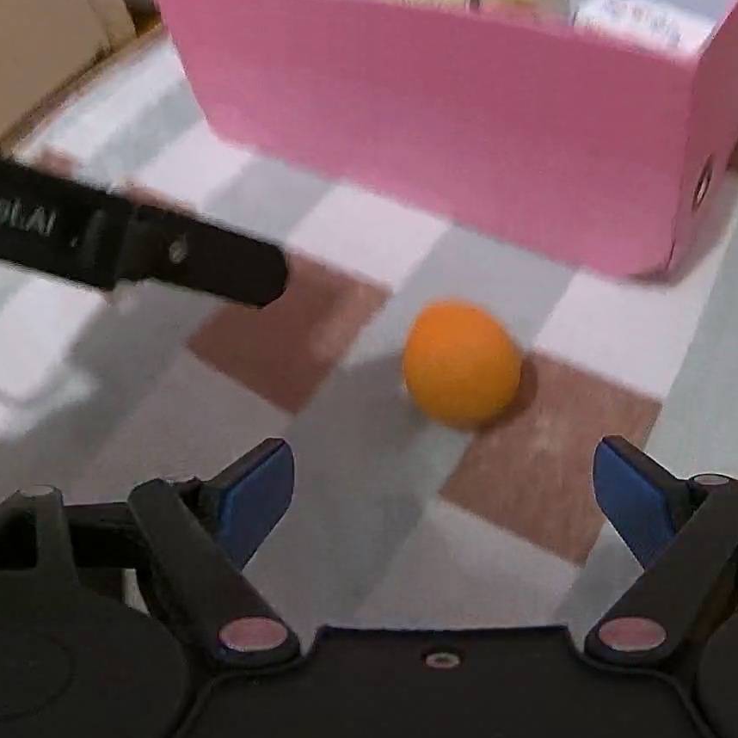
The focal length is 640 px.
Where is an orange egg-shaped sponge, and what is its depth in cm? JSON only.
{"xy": [461, 363], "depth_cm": 20.8}
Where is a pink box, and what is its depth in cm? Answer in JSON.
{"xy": [562, 142], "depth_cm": 21.6}
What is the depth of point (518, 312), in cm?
25.5
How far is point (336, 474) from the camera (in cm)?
22.1
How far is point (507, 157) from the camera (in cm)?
23.9
